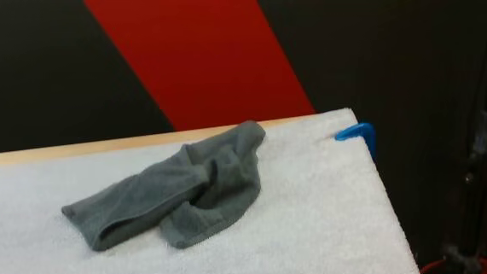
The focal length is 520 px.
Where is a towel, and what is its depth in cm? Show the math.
Position in the image: (205, 185)
Endpoints: (89, 245), (256, 160)
Size in pixels = sqrt((256 - 89)^2 + (245 - 160)^2) = 187 px
Real size: about 25.0 cm
Depth = focal length * real size / size in pixels = 520 * 25.0 / 187 = 69.5 cm
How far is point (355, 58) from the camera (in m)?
1.016
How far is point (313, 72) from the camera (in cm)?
104.1
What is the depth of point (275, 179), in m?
0.679
